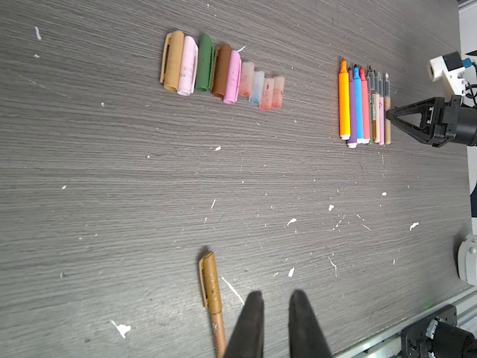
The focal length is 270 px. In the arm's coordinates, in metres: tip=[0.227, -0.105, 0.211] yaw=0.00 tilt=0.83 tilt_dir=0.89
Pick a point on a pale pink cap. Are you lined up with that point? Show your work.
Pale pink cap: pixel (189, 65)
Where the gripper would land if lowered vertically: (152, 238)
Error right in the picture ≈ 0.023 m
Error up in the picture ≈ 0.165 m
Picture right, in the arm's axes = (cos(yaw), sin(yaw)) = (cos(0.00), sin(0.00)) = (1.000, 0.000)
Picture up, in the arm's axes = (-sin(yaw), cos(yaw)) = (0.000, 1.000)
Move = error right × picture right + error up × picture up = 0.023 × (1.000, 0.000) + 0.165 × (0.000, 1.000) = (0.023, 0.165) m
New position = tip + move = (0.227, -0.105) + (0.023, 0.165) = (0.250, 0.060) m
Distance to move = √(0.023² + 0.165²) = 0.167 m
Lined up (within 0.02 m)? 0.167 ≥ 0.02, so no
